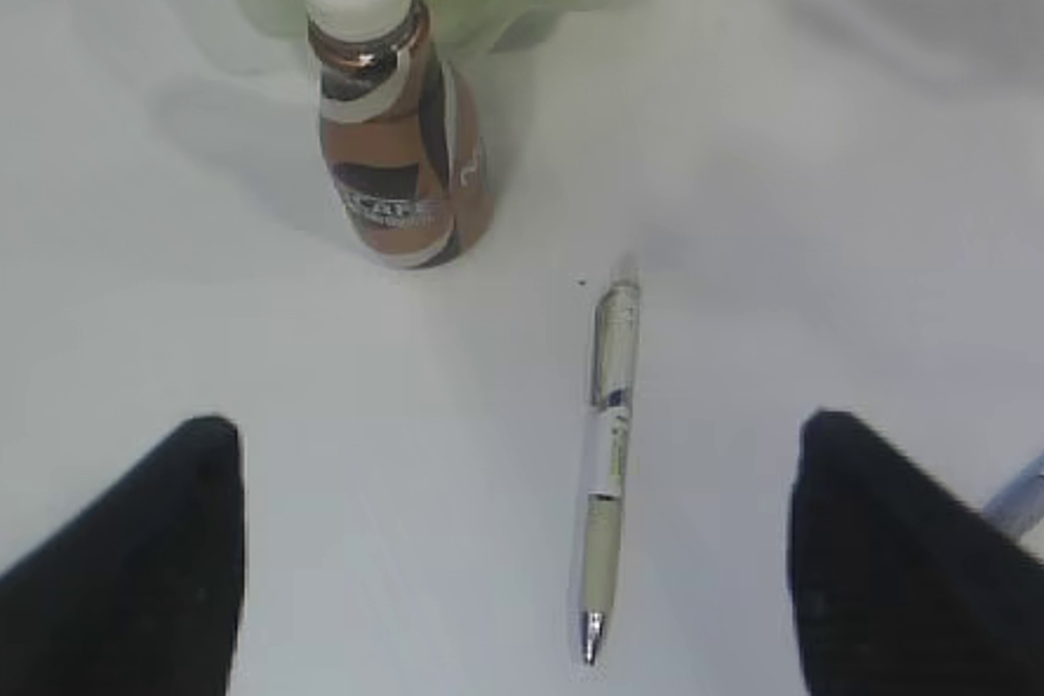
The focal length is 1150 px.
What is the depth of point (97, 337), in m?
0.461
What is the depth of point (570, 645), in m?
0.397
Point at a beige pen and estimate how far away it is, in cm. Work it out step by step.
Location: (607, 466)
Opposite edges: (591, 666), (620, 265)
Apparent size = sqrt((620 - 591)^2 + (666 - 265)^2) = 402 px
Physical size: about 14.7 cm
Distance from the camera = focal length * physical size / apparent size = 1150 * 14.7 / 402 = 42.1 cm
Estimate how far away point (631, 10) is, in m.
0.516
